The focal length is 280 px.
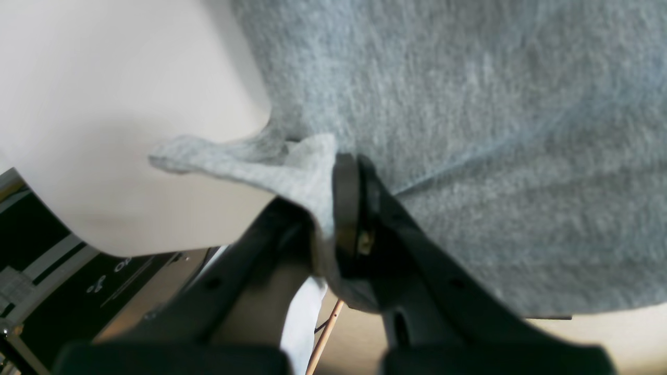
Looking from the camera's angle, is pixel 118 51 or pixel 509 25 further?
pixel 118 51

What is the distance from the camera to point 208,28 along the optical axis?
12.9cm

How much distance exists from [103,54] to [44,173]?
0.624 feet

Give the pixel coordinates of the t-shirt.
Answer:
[468,129]

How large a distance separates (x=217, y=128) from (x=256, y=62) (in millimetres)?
54

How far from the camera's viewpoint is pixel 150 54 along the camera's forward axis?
148mm

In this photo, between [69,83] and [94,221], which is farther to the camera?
[94,221]

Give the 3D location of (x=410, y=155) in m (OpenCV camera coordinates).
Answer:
(0.032, -0.016, 0.127)

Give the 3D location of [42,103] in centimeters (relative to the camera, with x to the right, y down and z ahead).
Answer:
(-21.7, -6.4, 20.3)

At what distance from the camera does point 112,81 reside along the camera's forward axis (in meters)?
0.168

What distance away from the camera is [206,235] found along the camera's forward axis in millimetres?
232

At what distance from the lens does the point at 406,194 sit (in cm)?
13.5

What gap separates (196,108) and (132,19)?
0.161ft

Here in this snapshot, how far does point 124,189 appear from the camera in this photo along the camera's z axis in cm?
23.2

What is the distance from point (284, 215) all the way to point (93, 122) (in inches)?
7.66

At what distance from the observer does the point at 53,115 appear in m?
0.206

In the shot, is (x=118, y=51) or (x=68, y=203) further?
(x=68, y=203)

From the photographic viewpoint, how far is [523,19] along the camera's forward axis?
0.344 feet
